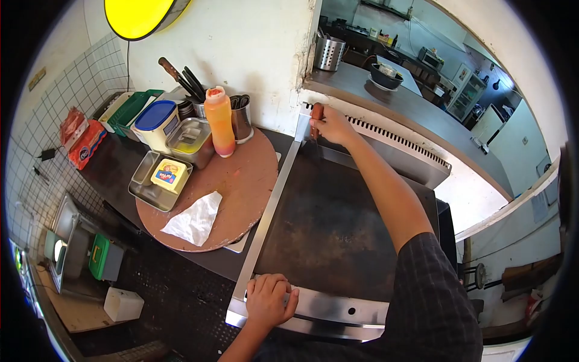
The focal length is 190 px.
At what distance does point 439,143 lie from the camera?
0.51 m

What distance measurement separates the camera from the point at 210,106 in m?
0.45

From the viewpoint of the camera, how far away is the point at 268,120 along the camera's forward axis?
0.73 meters

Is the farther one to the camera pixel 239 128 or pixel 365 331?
pixel 239 128

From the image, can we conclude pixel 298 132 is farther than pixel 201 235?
Yes

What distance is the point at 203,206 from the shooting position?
535 millimetres

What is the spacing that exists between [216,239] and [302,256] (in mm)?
263

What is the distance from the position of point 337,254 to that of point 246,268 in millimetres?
239

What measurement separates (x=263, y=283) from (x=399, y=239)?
274mm

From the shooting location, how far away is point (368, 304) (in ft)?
1.32

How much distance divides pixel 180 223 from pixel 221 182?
0.650ft

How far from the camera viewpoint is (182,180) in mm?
570

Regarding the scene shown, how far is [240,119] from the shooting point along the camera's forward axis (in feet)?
2.02

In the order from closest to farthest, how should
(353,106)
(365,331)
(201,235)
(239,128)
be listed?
1. (365,331)
2. (201,235)
3. (353,106)
4. (239,128)

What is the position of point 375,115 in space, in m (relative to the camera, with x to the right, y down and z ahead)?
(0.297, -0.254, 0.556)

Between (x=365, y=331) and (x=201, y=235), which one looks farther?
(x=201, y=235)

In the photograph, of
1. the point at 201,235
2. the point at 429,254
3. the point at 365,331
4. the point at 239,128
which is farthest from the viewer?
the point at 239,128

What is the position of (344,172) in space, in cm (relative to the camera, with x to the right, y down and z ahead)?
(18.0, -5.4, 58.7)

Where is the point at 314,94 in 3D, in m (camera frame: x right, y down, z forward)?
(0.084, -0.320, 0.570)

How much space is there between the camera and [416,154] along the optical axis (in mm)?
511

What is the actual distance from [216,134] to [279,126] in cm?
29.1

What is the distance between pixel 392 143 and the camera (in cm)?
51.9

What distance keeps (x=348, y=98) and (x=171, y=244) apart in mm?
745
